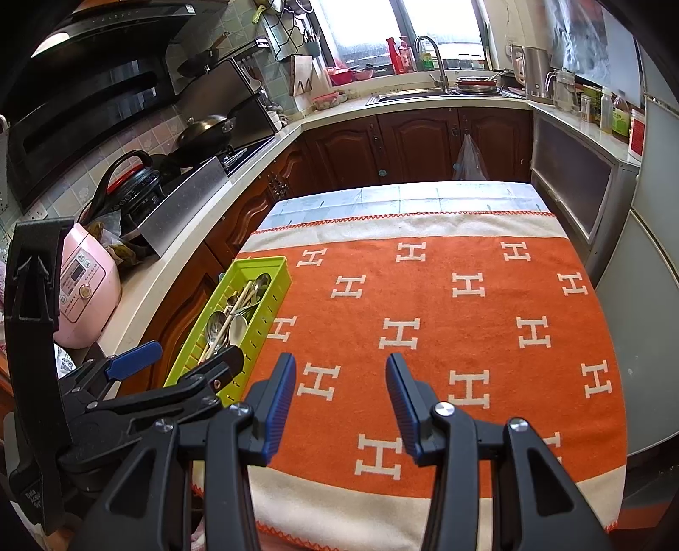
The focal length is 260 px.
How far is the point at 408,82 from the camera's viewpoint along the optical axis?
44.08 inches

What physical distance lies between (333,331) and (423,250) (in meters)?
0.19

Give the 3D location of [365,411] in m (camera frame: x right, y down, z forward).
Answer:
(0.027, 0.128, 0.257)

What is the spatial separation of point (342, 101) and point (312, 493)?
65.44 inches

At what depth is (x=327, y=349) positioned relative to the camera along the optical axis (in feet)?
1.06

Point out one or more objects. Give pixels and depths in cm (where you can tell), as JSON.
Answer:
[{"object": "green utensil tray", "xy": [277, 292], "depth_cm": 38.9}, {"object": "orange cloth", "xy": [445, 305], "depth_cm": 31.6}, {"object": "pink rice cooker", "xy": [85, 288]}]

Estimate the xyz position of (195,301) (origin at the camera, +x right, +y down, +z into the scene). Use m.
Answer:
(-0.335, 0.022, 0.531)

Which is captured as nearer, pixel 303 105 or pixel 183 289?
pixel 183 289

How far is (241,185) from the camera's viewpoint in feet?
2.14

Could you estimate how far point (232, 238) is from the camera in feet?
2.15

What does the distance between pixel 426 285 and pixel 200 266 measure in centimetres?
49.0

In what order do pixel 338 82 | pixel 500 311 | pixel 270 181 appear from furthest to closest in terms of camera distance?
pixel 338 82 > pixel 270 181 > pixel 500 311

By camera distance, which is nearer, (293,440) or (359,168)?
(293,440)

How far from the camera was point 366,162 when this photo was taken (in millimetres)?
1115

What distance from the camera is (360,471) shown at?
21.3cm

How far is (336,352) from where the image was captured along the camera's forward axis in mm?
317

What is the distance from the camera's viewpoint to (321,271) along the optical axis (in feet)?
1.39

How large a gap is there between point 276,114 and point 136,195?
0.87 metres
